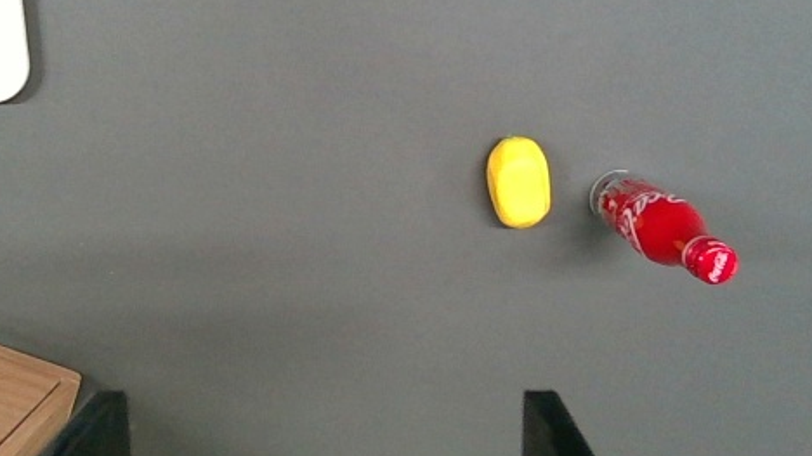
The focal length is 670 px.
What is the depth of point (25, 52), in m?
0.58
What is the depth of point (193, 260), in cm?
62.2
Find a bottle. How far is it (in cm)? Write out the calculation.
Pixel: (661, 226)
Edge pixels: (650, 259), (679, 200)
Size in pixels = sqrt((679 - 650)^2 + (259 - 200)^2) = 66 px
True size: about 4.9 cm
Distance from the camera = focal length * true size / size in pixels = 670 * 4.9 / 66 = 49.7 cm
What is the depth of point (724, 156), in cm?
60.5
